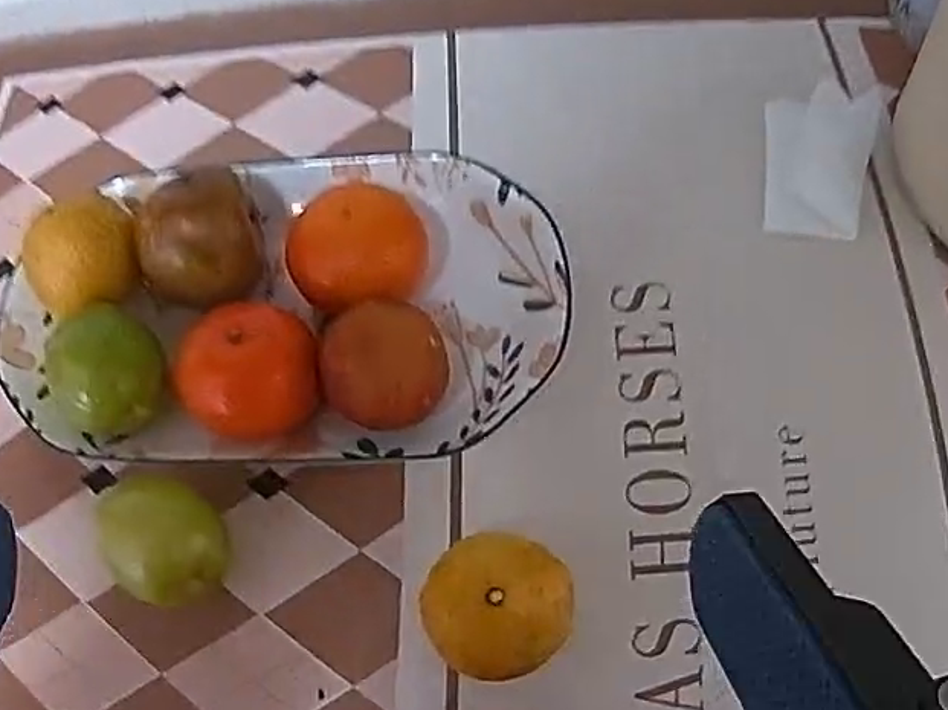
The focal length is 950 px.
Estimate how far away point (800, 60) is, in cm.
48.6
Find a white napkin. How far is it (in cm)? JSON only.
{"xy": [817, 148], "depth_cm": 42.8}
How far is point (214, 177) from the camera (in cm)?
42.6
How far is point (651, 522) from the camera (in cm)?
37.0
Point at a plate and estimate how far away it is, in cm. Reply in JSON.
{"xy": [495, 286], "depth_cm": 43.3}
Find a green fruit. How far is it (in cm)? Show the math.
Location: (165, 541)
Edges: (99, 540), (228, 540)
Span in pixels = 228 - 99 = 129 px
True span ≈ 5.2 cm
Depth = focal length · true span / span in pixels = 950 · 5.2 / 129 = 38.3 cm
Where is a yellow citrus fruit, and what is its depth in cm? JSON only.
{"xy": [495, 596], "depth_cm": 31.1}
